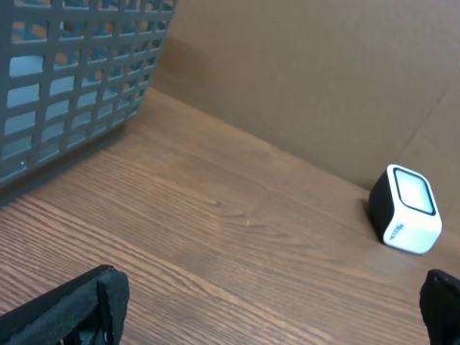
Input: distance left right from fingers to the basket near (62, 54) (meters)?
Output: left: 0.162 m
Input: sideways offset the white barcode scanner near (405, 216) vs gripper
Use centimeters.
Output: right: 20.1 cm
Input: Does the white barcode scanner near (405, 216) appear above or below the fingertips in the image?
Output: above
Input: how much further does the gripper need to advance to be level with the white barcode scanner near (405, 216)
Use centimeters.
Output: 31.9 cm
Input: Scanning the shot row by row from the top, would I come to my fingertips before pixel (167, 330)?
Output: yes
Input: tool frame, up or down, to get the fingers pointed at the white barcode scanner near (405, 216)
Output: down
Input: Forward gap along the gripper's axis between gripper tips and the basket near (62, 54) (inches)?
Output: 7.3 in
